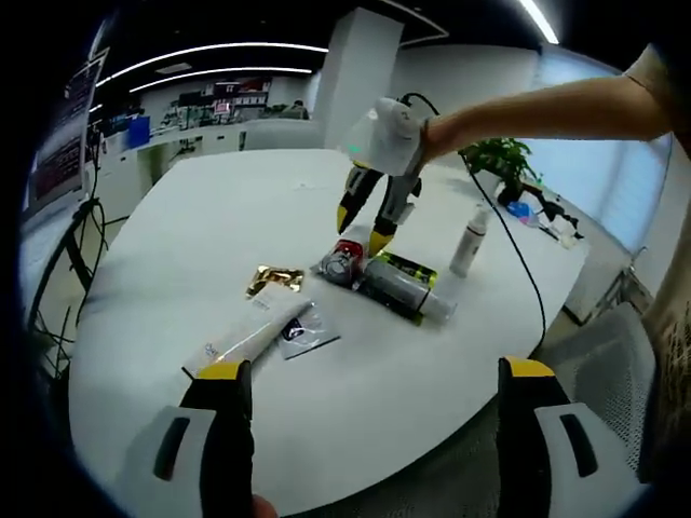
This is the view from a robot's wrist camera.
Query: Find out if the point at column 556, row 183 is farther than 80 centimetres from the camera
Reply YES or NO.
Result: YES
Query: In this picture, how far from the camera is the point at column 370, row 338 (cm)? Number only.
Result: 23.7
Query: Need depth of the point at column 550, row 318 from the camera. Measure in cm. Number only.
Result: 31.7
Query: which is nearer, the point at column 295, row 98 or the point at column 348, row 339
Result: point at column 348, row 339
Query: What's the 3D distance the point at column 370, row 338 to the point at column 295, row 98 (cm)? Number only.
Result: 657.4
Query: What's the camera's distance to the point at column 183, row 209 (cm)? Number only.
Result: 36.6
